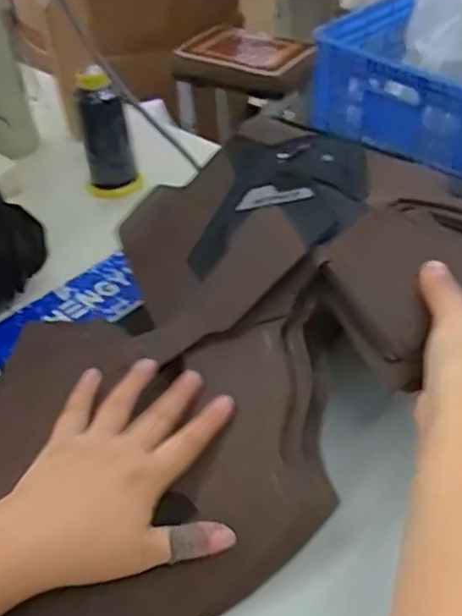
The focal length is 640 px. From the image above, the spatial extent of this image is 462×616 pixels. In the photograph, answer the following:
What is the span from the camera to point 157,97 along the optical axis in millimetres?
1627

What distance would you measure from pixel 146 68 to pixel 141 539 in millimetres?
1442

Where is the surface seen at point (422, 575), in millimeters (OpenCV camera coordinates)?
(84, 117, 265)

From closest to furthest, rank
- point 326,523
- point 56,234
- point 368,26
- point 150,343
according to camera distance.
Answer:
1. point 326,523
2. point 150,343
3. point 56,234
4. point 368,26

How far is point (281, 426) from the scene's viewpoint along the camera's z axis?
0.410 metres

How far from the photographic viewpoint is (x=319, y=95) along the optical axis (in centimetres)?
125.1

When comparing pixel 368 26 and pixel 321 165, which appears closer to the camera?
pixel 321 165

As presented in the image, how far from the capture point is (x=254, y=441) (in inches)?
15.78

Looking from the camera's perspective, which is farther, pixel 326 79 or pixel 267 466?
pixel 326 79

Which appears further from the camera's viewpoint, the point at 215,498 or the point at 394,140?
the point at 394,140

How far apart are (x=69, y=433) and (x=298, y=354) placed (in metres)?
0.161

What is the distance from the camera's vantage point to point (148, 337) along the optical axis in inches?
18.07

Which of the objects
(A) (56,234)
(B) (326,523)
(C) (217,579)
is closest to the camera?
(C) (217,579)

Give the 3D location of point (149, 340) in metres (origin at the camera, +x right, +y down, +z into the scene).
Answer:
(-0.059, 0.025, 0.457)

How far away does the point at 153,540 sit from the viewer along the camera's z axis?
35.3 centimetres

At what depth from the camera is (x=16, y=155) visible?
2.539 ft

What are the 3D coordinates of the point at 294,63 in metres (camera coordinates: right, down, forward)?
(0.145, -0.551, 1.548)

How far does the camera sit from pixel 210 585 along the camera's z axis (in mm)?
359

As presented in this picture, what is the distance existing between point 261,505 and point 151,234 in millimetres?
231

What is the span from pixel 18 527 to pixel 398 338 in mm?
259

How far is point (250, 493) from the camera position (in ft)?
1.261

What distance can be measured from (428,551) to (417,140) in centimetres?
97.6

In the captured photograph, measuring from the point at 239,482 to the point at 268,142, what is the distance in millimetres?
253
